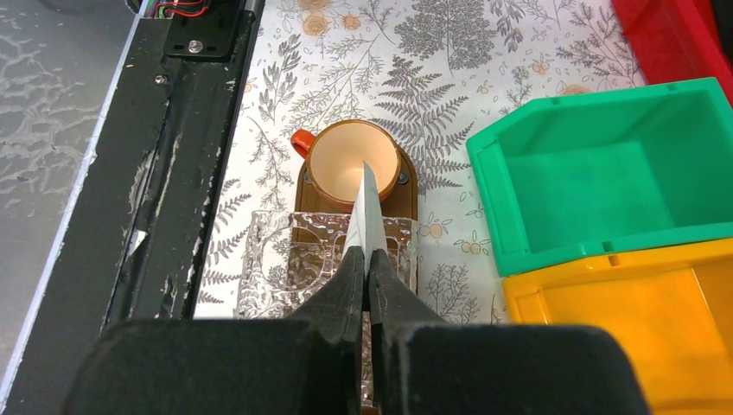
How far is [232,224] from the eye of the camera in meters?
0.330

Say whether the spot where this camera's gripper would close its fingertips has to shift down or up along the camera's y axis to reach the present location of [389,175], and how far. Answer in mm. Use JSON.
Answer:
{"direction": "up", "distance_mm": 43}

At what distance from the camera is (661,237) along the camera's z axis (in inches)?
9.49

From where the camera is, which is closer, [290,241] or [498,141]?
[290,241]

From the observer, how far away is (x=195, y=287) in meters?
0.314

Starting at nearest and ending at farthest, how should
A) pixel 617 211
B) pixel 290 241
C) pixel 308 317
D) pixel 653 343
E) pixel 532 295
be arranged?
1. pixel 308 317
2. pixel 290 241
3. pixel 532 295
4. pixel 653 343
5. pixel 617 211

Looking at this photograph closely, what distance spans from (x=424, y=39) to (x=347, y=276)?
355mm

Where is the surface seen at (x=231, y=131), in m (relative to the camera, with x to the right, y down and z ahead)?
(-0.136, -0.078, 0.365)

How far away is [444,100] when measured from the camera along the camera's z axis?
36.9cm

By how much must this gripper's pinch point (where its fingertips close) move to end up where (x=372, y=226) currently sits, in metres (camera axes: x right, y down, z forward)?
(0.002, -0.012, 0.002)

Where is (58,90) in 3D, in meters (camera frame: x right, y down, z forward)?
(-0.317, -0.124, 0.376)

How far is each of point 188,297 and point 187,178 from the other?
110 mm

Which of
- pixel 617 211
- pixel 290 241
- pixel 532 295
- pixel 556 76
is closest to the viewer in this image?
pixel 290 241

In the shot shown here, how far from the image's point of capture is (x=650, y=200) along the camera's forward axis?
32.9cm

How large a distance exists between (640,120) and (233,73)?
1.240 ft

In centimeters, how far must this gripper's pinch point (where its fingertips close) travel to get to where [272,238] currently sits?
8.6

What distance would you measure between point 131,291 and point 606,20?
539mm

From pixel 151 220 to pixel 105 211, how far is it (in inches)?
1.72

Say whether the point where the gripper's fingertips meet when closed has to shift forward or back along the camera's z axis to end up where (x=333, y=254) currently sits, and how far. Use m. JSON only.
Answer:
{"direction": "forward", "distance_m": 0.062}

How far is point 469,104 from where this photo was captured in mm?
367

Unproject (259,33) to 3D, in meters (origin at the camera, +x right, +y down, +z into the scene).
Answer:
(-0.119, -0.192, 0.400)

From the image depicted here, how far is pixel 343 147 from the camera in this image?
267mm

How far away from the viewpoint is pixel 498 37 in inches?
15.51

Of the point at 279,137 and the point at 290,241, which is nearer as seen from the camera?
the point at 290,241

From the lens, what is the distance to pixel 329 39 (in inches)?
15.58

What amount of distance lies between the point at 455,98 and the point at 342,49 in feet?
0.422

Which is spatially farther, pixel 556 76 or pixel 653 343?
pixel 556 76
